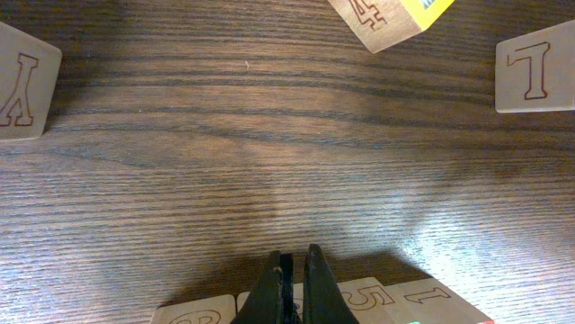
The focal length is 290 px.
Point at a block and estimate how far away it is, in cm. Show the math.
Position in the image: (535, 55)
Opposite edges: (535, 32), (535, 111)
Apparent span = 111 - 32 = 79 px
Real span ≈ 2.9 cm
Distance from the camera = focal length * real span / apparent span = 290 * 2.9 / 79 = 10.6 cm
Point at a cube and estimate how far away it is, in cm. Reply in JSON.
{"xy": [384, 22], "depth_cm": 9.5}
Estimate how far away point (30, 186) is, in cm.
9.5
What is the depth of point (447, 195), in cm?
13.0
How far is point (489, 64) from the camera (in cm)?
12.6
